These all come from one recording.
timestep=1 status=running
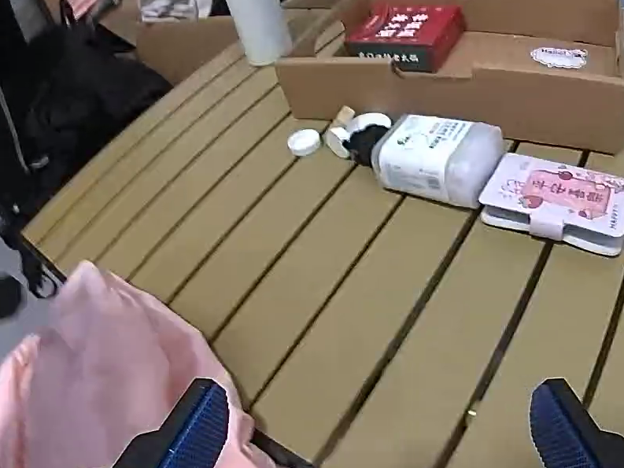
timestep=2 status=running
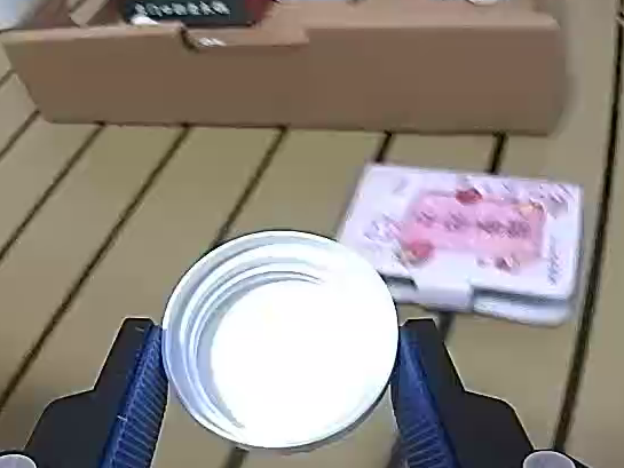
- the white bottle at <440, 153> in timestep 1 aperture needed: 86 millimeters.
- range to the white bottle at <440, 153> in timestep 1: 328 millimeters.
